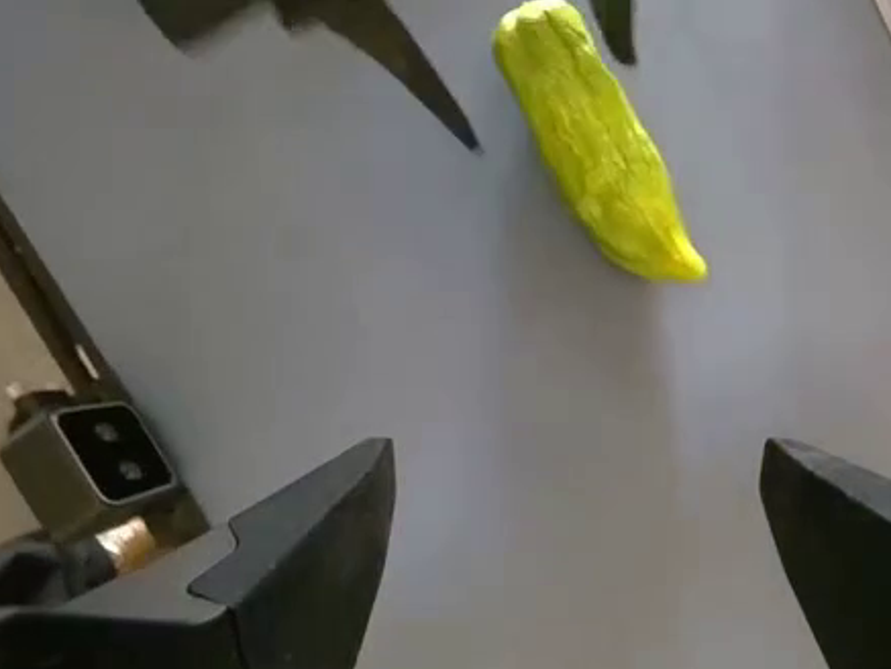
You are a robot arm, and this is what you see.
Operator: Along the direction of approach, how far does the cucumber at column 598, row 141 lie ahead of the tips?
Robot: 0.167 meters
